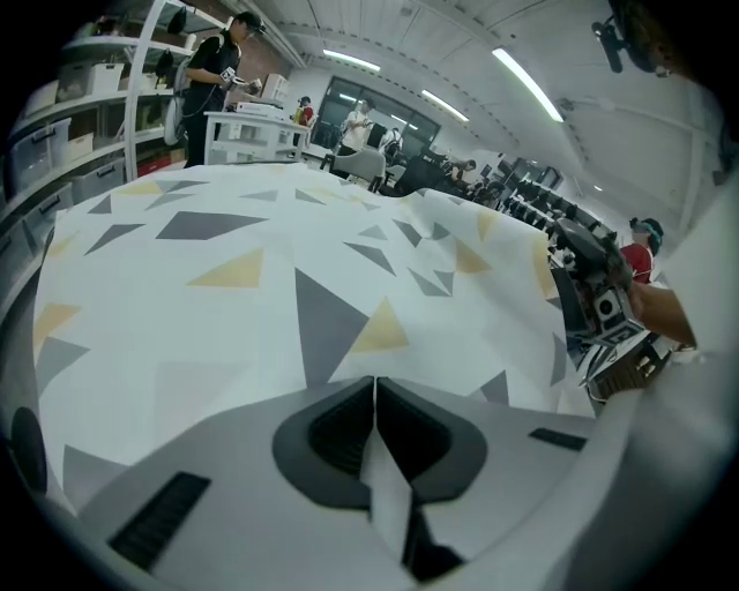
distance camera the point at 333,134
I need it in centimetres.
448.5 cm
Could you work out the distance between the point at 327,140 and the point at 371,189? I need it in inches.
226.1 in
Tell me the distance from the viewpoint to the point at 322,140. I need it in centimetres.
461.4 cm
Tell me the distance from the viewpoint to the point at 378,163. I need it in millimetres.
1324 mm
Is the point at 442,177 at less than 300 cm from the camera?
Yes
